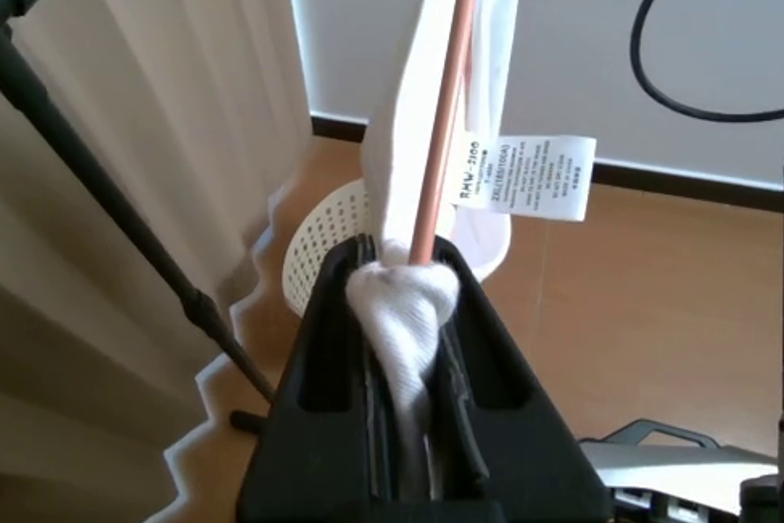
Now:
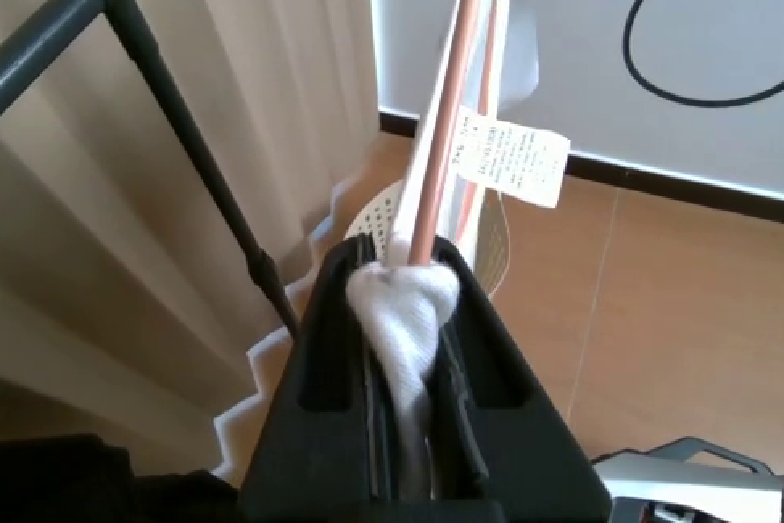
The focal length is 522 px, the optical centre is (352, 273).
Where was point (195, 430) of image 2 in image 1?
[143, 467]
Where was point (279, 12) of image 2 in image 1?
[195, 21]
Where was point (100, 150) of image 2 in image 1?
[2, 188]
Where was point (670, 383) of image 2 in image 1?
[617, 366]
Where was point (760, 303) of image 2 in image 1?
[692, 280]
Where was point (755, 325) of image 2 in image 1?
[690, 302]
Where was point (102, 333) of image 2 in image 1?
[27, 385]
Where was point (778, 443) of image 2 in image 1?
[719, 413]
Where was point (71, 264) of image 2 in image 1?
out of view
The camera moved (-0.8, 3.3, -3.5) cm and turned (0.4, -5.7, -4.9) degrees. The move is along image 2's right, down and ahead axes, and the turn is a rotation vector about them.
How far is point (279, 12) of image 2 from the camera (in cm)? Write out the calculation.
Same point in image 1: (195, 21)
Lens distortion: small
Corrected for the turn = (195, 21) rotated by (-0.4, 5.7, 4.9) degrees = (272, 21)
Parallax in y = 21 - 12 = 9 px, too small to triangulate
Depth ≈ 90.0 cm
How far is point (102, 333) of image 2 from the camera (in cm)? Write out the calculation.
Same point in image 1: (27, 385)
Lens distortion: small
Corrected for the turn = (27, 385) rotated by (-0.4, 5.7, 4.9) degrees = (87, 358)
Parallax in y = 358 - 333 = 25 px
Pixels from centre = 358 - 273 = 85 px
Depth = (focal length · move down - pixels from centre · move ahead) / parallax = (522 · 3.3 - 85 · (-3.5)) / 25 = (1722.6 - (-297.5)) / 25 = 2020.1 / 25 = 80.8 cm
